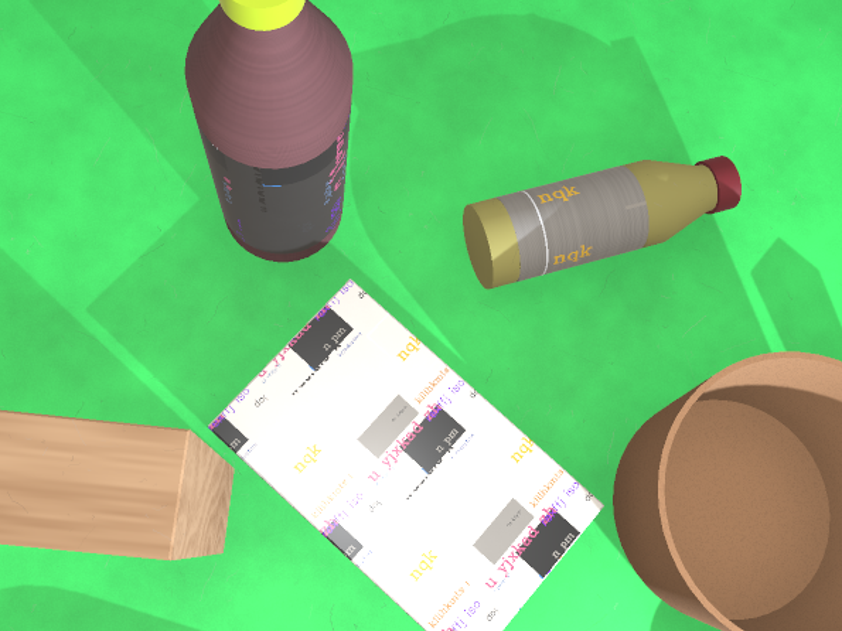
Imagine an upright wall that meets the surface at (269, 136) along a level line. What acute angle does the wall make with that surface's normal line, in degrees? approximately 65 deg
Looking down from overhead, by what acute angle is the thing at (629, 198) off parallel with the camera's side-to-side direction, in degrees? approximately 17 deg
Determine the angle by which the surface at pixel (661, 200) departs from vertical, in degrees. approximately 74 deg
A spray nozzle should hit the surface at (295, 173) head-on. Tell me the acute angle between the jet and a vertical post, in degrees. approximately 90 deg
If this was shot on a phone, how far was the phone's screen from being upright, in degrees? approximately 74 deg
